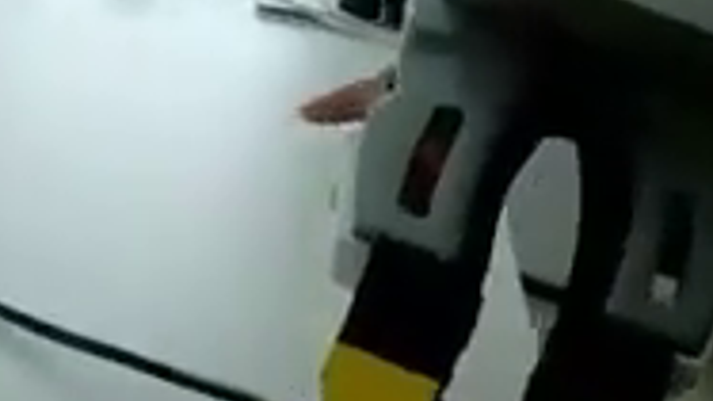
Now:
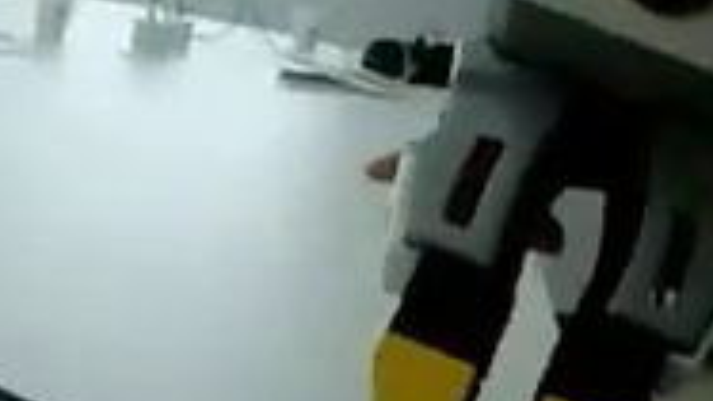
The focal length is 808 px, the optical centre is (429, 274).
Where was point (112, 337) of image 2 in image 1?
[68, 239]
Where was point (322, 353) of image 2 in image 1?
[280, 270]
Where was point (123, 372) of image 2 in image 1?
[77, 273]
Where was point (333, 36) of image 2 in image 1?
out of view
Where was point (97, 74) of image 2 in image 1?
out of view
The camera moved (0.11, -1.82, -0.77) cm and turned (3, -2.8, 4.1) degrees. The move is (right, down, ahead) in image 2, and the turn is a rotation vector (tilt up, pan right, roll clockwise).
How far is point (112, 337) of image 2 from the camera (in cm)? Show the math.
Same point in image 1: (68, 239)
Lens distortion: too large to triangulate
Depth by eye ≈ 39.9 cm
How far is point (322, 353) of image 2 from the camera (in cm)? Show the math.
Same point in image 1: (280, 270)
Lens distortion: small
With the camera's turn undone = (280, 270) rotated by (-3, 2.8, -4.1) degrees = (322, 321)
Shift in y = 321 - 353 = -32 px
Pixels from centre = 321 - 274 = 47 px
Depth = (focal length · move down - pixels from centre · move ahead) / shift = (808 · (-1.82) - 47 · (-0.77)) / (-32) = (-1470.56 - (-36.19)) / (-32) = -1434.37 / (-32) = 44.8 cm
